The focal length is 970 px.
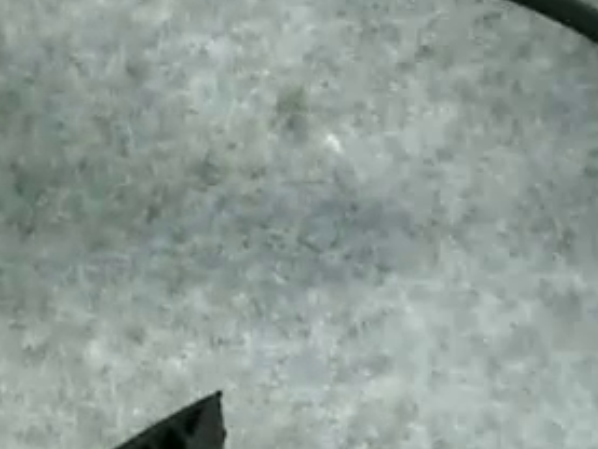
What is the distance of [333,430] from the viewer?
0.164 metres

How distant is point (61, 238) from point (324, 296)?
0.045m

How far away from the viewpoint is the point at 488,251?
0.531 feet

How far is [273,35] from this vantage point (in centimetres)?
16.0

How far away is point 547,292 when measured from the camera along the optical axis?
16.2cm

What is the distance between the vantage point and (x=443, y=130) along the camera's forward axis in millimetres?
161

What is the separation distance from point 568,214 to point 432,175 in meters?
0.023

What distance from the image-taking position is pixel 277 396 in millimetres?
164

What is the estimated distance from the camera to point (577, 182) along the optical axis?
0.161 m

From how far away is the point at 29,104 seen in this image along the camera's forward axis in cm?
16.1

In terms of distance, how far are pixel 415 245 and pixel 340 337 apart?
2.0cm

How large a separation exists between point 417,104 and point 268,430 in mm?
60

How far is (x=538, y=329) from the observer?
0.533 feet

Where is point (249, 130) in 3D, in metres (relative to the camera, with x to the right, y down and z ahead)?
(-0.008, -0.015, 0.161)

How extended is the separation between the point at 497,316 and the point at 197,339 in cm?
5.0

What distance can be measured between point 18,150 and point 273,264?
46 millimetres

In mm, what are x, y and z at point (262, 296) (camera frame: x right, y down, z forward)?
(-6, 12, 163)

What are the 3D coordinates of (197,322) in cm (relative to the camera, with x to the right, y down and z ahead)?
(-1.7, 1.7, 16.3)
